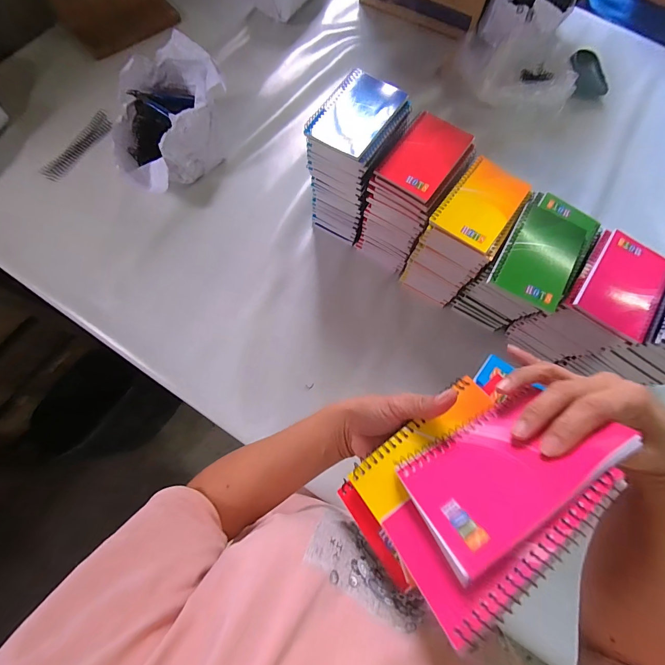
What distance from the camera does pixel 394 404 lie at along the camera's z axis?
277mm

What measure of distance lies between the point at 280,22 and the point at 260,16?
1.79 inches

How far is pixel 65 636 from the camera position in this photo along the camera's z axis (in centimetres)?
16.6

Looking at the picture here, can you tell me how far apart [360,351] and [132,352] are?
35.7 centimetres

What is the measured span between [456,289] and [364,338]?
0.164 m

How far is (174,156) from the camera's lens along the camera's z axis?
0.551m

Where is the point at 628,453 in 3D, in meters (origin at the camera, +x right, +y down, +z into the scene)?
(0.172, 0.070, 0.187)

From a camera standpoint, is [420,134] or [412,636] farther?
[420,134]

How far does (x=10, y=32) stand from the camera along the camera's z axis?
65.2 centimetres

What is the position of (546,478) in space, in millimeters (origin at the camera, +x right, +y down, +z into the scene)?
(130, 88, 198)

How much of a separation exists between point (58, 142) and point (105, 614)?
2.760 feet

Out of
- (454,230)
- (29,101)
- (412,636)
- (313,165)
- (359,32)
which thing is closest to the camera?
(412,636)

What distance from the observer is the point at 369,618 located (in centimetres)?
21.7

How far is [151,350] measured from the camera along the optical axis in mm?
527

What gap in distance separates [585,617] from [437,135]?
1.782 ft

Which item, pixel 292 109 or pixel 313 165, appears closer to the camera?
pixel 313 165

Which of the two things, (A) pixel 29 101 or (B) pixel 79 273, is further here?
(A) pixel 29 101

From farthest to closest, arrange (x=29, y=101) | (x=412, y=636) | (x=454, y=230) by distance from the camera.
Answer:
(x=29, y=101), (x=454, y=230), (x=412, y=636)

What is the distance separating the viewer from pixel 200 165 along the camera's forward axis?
0.588m

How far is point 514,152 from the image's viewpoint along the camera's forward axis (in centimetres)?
66.9

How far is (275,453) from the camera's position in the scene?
0.322 metres

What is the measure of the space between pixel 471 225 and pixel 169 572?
1.441 ft

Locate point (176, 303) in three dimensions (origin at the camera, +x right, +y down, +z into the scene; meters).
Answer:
(-0.262, -0.051, 0.561)
